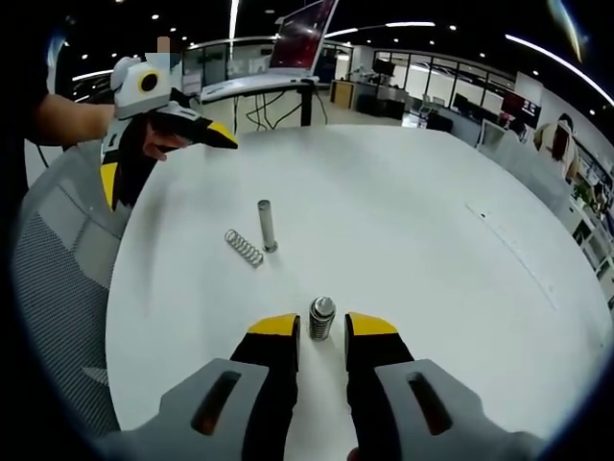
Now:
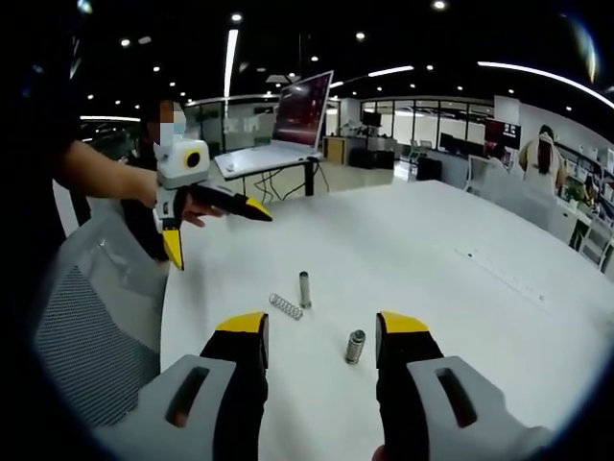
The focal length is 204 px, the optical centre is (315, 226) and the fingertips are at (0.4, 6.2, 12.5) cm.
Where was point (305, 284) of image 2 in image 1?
[267, 218]
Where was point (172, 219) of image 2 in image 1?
[115, 151]
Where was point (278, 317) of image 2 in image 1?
[233, 260]
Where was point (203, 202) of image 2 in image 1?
[165, 131]
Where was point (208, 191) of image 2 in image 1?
[169, 118]
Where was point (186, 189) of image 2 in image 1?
[144, 118]
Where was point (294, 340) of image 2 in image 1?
[249, 292]
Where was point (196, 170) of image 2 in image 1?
[152, 94]
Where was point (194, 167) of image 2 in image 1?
[150, 91]
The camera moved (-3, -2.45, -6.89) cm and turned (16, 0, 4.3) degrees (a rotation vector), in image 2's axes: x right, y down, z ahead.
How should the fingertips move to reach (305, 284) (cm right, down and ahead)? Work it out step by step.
Match in image 1: (267, 218)
Lens distortion: small
With the camera's turn undone = (267, 218) rotated by (-16, 0, -4.3) degrees = (267, 280)
Disparity in x = 267 − 305 = -38 px
Pixels from centre = 267 − 315 = -48 px
Depth = (focal length × move right − pixels from centre × move ahead) ÷ disparity = (204 × (-3) − (-48) × (-6.89)) ÷ (-38) = (-612 − 330.72) ÷ (-38) = -942.72 ÷ (-38) = 24.8 cm
Right of the camera ≈ -1.3 cm
Down from the camera ≈ 7.3 cm
Offset = (right, down, depth) − fingertips = (-1.3, 7.3, 24.8) − (0.4, 6.2, 12.5) = (-1.7, 1.1, 12.3) cm
If I closed now, would that point be between the fingertips? no
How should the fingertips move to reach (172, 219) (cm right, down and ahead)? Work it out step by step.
Match in image 1: (115, 151)
Lens distortion: too large to triangulate
Estimated depth ≈ 20.7 cm
Right of the camera ≈ -17.8 cm
Down from the camera ≈ -0.9 cm
Offset = (right, down, depth) − fingertips = (-17.8, -0.9, 20.7) − (0.4, 6.2, 12.5) = (-18.2, -7.1, 8.2) cm
If I closed now, would that point be between the fingertips? no
